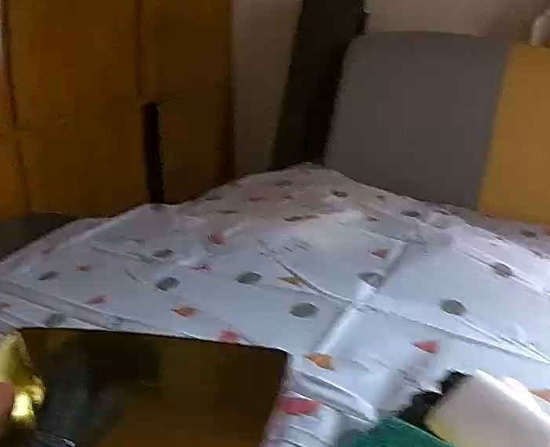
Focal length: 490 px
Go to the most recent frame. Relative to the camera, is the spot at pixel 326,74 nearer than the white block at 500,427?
No.
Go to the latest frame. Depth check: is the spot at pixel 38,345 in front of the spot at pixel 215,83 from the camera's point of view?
Yes.
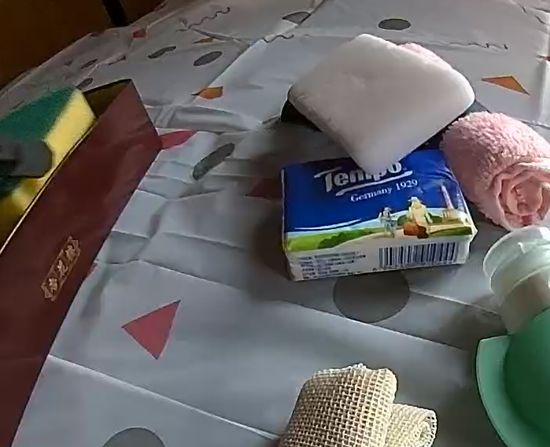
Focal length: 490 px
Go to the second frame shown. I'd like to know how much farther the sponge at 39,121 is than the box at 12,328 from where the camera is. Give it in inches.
2.6 in.
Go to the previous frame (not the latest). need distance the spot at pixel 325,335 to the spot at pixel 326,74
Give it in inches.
35.3 in.
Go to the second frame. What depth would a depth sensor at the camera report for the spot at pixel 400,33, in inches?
16.1 in.
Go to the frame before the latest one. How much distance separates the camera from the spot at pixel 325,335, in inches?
18.0 in.
